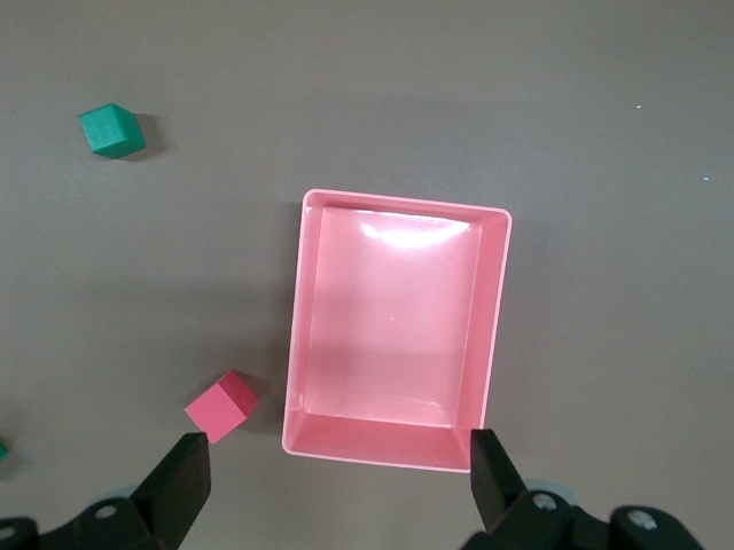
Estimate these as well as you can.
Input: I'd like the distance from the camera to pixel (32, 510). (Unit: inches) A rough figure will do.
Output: About 26 in
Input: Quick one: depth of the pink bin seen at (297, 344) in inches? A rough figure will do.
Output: About 22 in
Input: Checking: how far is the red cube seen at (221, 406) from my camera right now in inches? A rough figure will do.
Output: About 22 in
